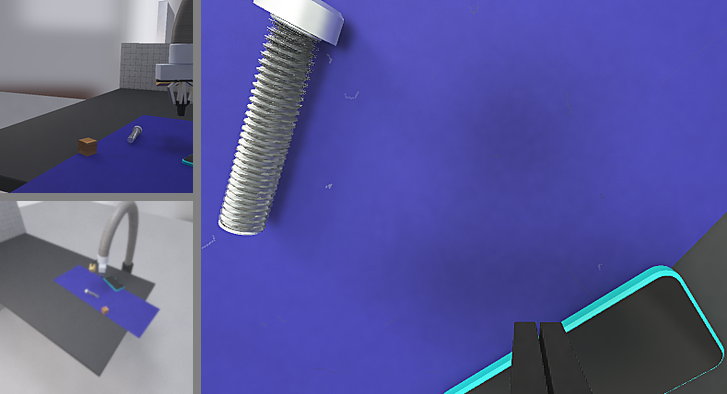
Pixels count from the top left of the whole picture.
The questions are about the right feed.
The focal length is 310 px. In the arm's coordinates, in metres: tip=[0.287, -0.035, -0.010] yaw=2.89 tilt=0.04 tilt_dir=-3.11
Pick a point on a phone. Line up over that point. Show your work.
Phone: pixel (614, 350)
Going straight down, the gripper lands at: (513, 234)
Offset right in the picture ≈ 0.053 m
Offset up in the picture ≈ -0.062 m
Picture right, in the arm's axes = (cos(yaw), sin(yaw)) = (cos(2.89), sin(2.89)) = (-0.969, 0.249)
Picture up, in the arm's axes = (-sin(yaw), cos(yaw)) = (-0.249, -0.969)
Move = offset right · picture right + offset up · picture up = 0.053 · (-0.969, 0.249) + (-0.062) · (-0.249, -0.969) = (-0.036, 0.073) m
Goal = tip + move = (0.287, -0.035) + (-0.036, 0.073) = (0.251, 0.038) m
Length of the move = √((-0.036)² + 0.073²) = 0.081 m
Lined up before the move (within 0.02 m)? 0.081 ≥ 0.02, so no
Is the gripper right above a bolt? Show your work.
Bolt: pixel (275, 109)
Going straight down, the gripper lands at: (513, 234)
Offset right in the picture ≈ -0.089 m
Offset up in the picture ≈ 0.056 m
Picture right, in the arm's axes = (cos(yaw), sin(yaw)) = (cos(2.89), sin(2.89)) = (-0.969, 0.249)
Picture up, in the arm's axes = (-sin(yaw), cos(yaw)) = (-0.249, -0.969)
Move = offset right · picture right + offset up · picture up = -0.089 · (-0.969, 0.249) + 0.056 · (-0.249, -0.969) = (0.072, -0.076) m
Goal = tip + move = (0.287, -0.035) + (0.072, -0.076) = (0.359, -0.111) m
Length of the move = √(0.072² + (-0.076)²) = 0.105 m
Lined up (within 0.02 m)? 0.105 ≥ 0.02, so no
